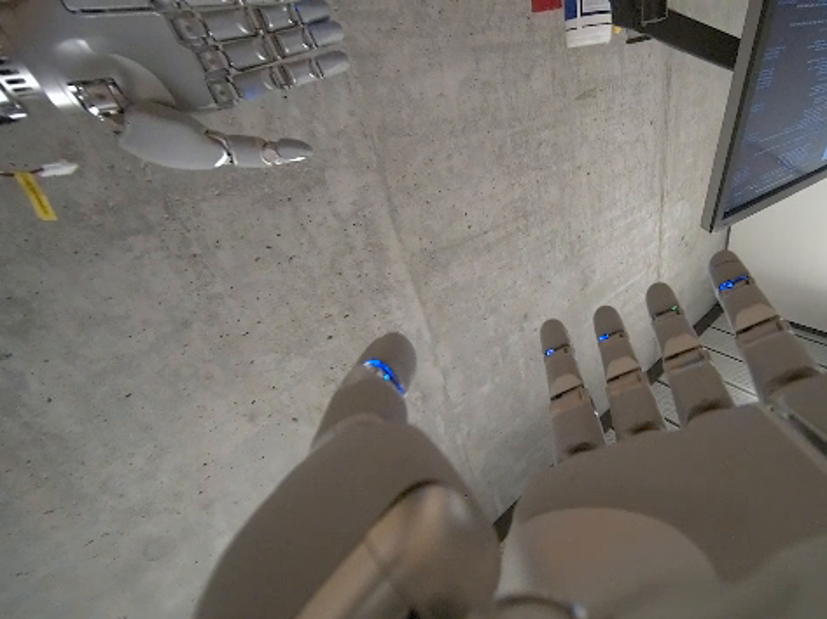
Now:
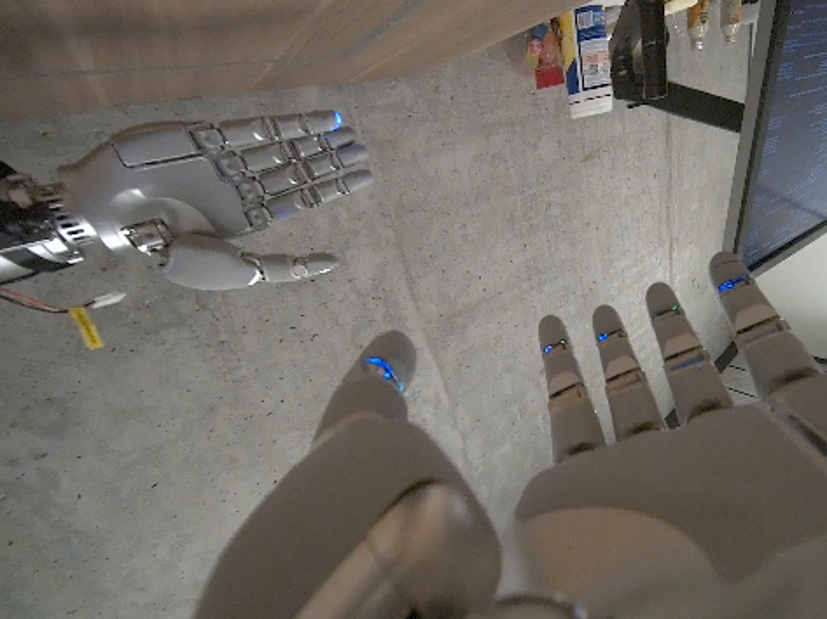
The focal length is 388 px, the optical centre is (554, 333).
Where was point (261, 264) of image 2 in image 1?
[228, 145]
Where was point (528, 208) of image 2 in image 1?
[518, 145]
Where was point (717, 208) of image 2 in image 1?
[712, 165]
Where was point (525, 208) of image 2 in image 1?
[515, 144]
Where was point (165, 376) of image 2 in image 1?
[134, 286]
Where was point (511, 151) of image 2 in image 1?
[502, 79]
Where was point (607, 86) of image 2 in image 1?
[606, 13]
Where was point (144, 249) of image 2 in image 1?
[95, 111]
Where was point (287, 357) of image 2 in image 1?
[263, 277]
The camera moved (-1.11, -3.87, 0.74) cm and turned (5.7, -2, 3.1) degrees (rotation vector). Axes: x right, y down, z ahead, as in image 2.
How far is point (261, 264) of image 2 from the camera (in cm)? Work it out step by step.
Same point in image 1: (228, 145)
Lens distortion: small, but non-square pixels can throw off triangulation
Depth ≈ 33.4 cm
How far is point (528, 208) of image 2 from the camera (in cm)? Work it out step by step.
Same point in image 1: (518, 145)
Lens distortion: small, but non-square pixels can throw off triangulation
Depth ≈ 116.3 cm
